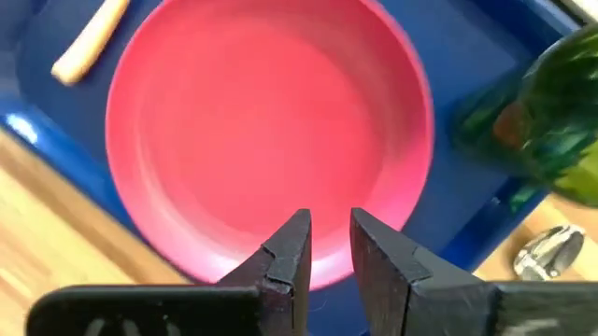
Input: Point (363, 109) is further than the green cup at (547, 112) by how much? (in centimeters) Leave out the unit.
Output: 10.2
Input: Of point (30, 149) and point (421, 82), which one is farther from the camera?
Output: point (30, 149)
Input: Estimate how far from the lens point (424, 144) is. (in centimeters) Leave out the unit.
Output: 22.5
